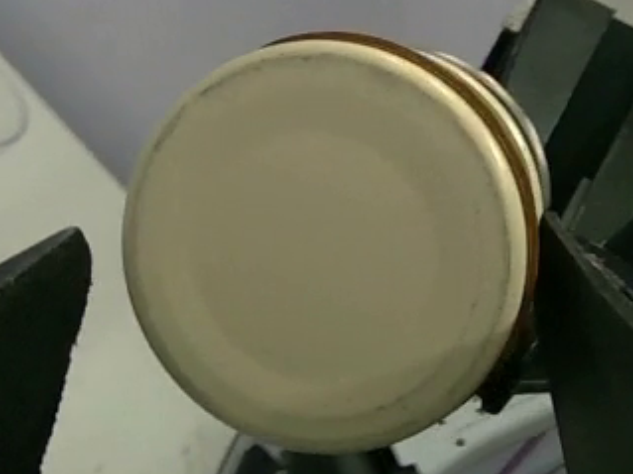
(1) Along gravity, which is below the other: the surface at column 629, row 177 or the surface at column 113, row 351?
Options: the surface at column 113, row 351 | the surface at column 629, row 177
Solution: the surface at column 113, row 351
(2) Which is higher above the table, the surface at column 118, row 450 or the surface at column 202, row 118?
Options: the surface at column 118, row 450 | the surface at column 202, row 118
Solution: the surface at column 202, row 118
